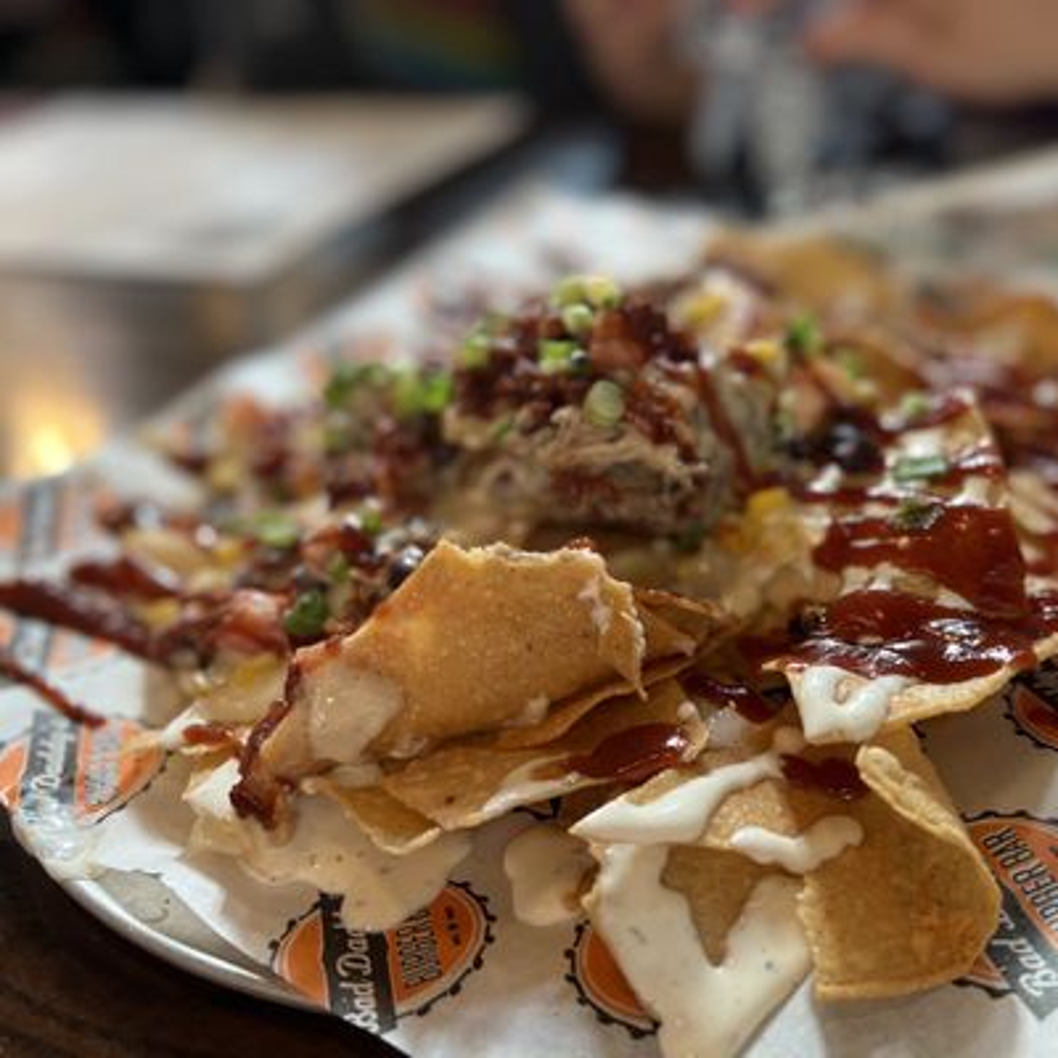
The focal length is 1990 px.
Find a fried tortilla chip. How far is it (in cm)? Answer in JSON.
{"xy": [464, 657], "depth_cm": 39.6}
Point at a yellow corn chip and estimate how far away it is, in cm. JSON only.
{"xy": [897, 887], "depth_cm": 37.3}
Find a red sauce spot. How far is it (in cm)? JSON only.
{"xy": [927, 636], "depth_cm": 41.3}
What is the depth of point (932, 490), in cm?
44.7
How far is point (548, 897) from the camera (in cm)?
38.7
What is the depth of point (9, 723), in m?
0.440
